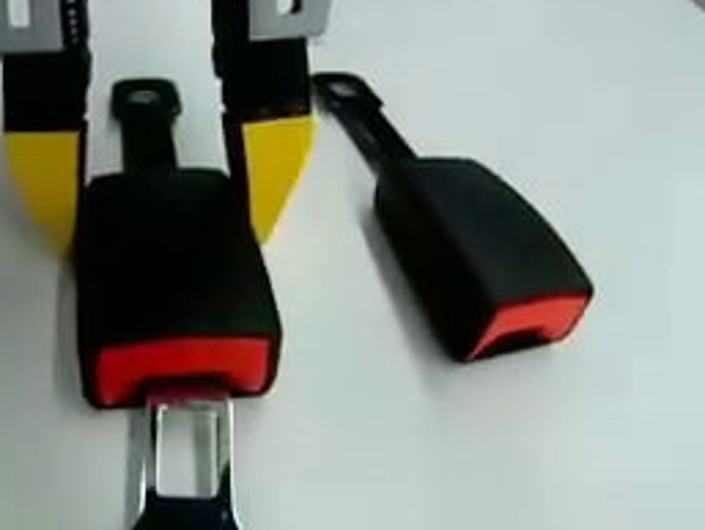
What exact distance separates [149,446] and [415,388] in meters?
0.082

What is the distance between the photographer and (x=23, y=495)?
0.399 feet

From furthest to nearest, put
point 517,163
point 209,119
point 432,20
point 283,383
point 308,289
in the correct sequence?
point 432,20, point 517,163, point 209,119, point 308,289, point 283,383

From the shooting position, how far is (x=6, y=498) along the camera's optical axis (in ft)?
0.393

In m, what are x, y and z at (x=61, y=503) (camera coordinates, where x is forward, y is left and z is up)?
(0.124, 0.071, -0.060)

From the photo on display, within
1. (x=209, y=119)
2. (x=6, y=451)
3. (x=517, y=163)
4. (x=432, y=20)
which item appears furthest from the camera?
(x=432, y=20)

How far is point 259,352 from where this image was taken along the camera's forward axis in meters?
0.143

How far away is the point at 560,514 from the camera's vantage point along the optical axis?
0.536ft

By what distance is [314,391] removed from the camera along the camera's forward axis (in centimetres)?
16.7

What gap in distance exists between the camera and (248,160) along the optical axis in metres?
0.169

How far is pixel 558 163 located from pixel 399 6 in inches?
6.48

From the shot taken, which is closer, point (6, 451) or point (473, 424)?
point (6, 451)

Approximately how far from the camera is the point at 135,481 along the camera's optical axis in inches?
5.28

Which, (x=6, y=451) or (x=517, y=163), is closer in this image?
(x=6, y=451)

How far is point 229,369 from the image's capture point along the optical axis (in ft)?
0.468

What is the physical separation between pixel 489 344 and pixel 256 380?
75mm

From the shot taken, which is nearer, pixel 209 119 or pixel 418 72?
pixel 209 119

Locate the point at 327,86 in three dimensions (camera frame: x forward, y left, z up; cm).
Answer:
(27.0, 0.8, 8.4)

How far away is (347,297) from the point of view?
7.59 inches

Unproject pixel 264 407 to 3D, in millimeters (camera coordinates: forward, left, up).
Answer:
(159, 24, -40)

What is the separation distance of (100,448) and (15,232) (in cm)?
8.8

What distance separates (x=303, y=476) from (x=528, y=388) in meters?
0.086

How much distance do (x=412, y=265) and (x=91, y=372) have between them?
0.359 ft
